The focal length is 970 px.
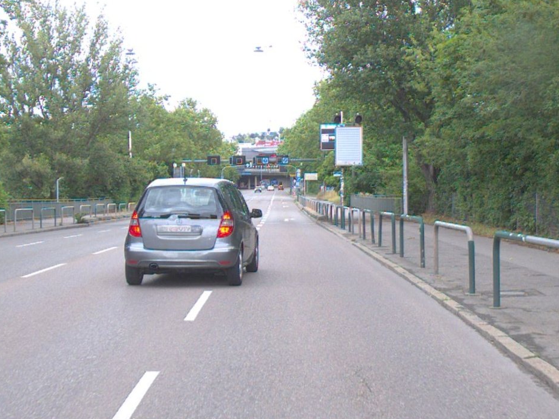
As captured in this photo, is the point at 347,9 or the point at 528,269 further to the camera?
the point at 347,9

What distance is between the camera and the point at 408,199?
4986 centimetres

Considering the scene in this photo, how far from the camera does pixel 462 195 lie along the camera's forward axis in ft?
135

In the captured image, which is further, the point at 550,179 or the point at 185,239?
the point at 550,179

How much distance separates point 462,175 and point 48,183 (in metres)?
48.0

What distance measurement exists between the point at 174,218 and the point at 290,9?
4152cm

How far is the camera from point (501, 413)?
6551 mm

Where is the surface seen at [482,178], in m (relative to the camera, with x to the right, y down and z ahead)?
(7.94, -1.15, 37.55)

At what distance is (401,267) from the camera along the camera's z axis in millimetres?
17634

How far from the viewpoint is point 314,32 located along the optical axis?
54479mm

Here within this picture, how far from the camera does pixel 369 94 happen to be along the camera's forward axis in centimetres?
4555

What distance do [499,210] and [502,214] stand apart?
18 cm

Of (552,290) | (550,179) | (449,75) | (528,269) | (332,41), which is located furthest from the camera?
(332,41)

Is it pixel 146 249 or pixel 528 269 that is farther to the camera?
pixel 528 269

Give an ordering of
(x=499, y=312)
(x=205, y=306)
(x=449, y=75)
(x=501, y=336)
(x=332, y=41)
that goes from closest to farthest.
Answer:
(x=501, y=336) < (x=499, y=312) < (x=205, y=306) < (x=449, y=75) < (x=332, y=41)

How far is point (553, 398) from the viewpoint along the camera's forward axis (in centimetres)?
700

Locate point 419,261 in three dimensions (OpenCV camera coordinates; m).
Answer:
(2.80, 0.98, 19.27)

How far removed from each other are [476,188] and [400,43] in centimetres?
1052

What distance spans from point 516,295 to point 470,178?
90.5 ft

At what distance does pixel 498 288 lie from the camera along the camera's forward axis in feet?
44.4

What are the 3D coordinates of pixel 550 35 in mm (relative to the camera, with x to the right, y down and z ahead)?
(7431, -4565, 26233)

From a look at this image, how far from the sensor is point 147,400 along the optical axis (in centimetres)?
680

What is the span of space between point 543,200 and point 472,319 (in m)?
18.5
